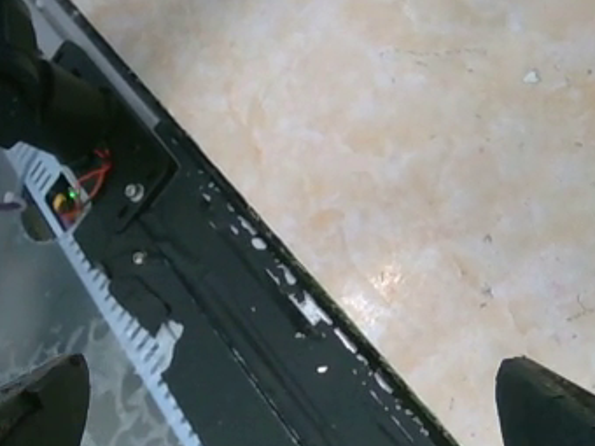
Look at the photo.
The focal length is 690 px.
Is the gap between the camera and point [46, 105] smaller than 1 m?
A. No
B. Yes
B
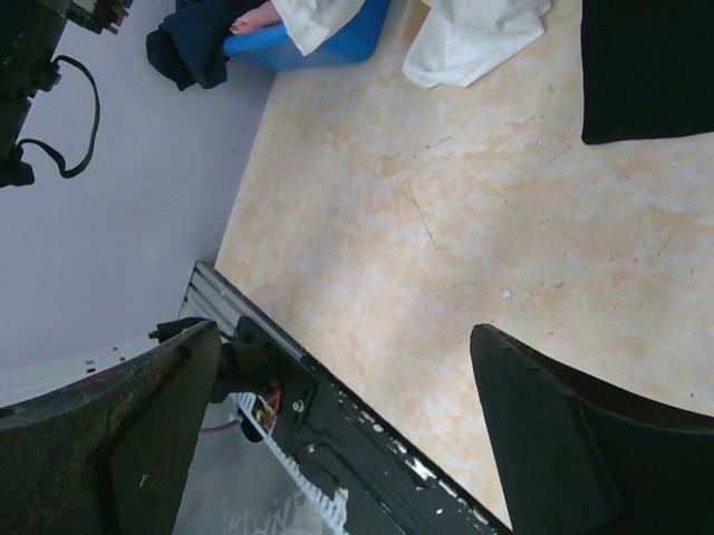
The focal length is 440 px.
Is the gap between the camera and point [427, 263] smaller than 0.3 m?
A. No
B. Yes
A
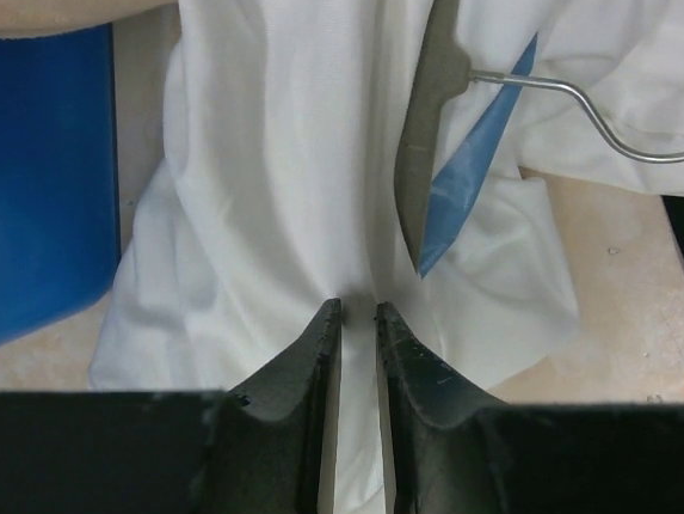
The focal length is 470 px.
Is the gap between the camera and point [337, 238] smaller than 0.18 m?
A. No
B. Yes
B
